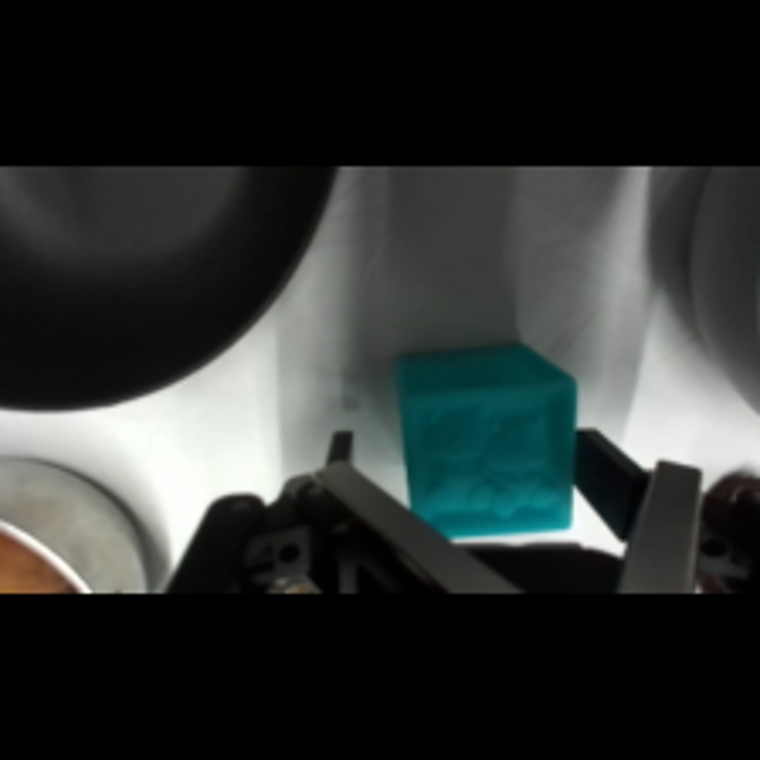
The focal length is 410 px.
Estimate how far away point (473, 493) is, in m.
0.143
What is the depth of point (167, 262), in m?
0.161
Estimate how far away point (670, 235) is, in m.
0.163
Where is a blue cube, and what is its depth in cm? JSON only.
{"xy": [486, 442], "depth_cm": 13.8}
